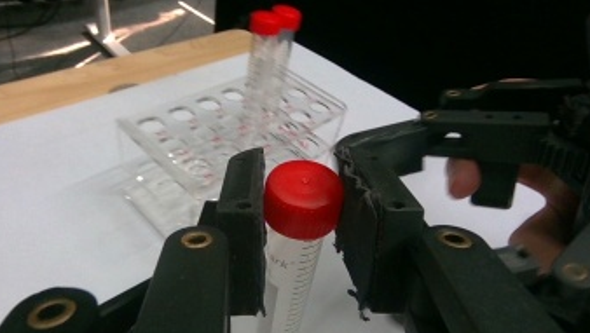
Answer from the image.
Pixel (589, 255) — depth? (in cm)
11.4 cm

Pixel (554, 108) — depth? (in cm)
16.9 cm

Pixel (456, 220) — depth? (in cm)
33.9 cm

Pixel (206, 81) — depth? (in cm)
42.8 cm

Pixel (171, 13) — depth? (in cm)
200.1 cm

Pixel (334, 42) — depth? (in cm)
123.2 cm

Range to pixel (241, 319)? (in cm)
23.2 cm

